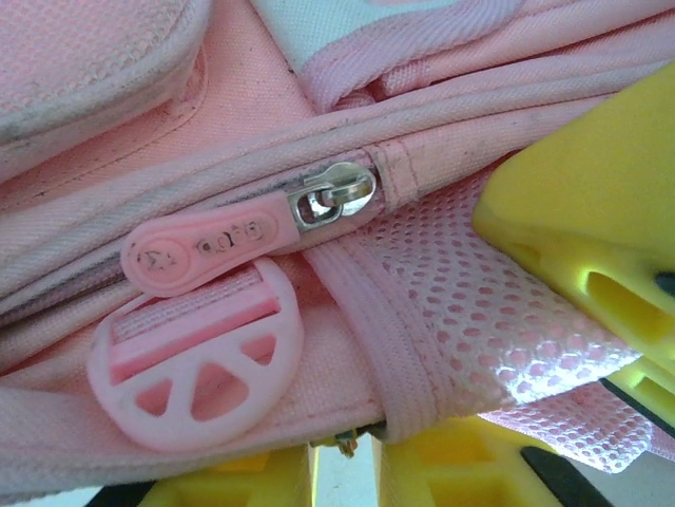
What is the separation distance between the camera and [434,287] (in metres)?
0.072

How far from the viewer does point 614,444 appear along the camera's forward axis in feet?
0.374

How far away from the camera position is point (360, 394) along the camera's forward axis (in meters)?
0.064

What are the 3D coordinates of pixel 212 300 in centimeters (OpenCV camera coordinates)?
(-2.2, 0.8, 7.2)

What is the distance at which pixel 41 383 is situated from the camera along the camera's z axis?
7.6 cm

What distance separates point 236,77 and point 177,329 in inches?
2.30

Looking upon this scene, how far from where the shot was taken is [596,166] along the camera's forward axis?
5.6 centimetres

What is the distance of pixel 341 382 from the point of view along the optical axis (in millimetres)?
65

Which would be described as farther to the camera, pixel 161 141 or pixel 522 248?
pixel 161 141

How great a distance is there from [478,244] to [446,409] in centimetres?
3.1

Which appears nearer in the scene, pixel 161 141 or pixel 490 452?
pixel 490 452

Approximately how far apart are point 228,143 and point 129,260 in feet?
0.114

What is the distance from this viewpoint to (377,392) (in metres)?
0.063

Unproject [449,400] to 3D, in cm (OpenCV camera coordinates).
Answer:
(1.7, 2.2, 6.2)

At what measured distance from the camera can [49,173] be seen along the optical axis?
8.3cm

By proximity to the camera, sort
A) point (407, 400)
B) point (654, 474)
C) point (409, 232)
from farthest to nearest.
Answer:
point (654, 474)
point (409, 232)
point (407, 400)

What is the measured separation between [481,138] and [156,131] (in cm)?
6.9
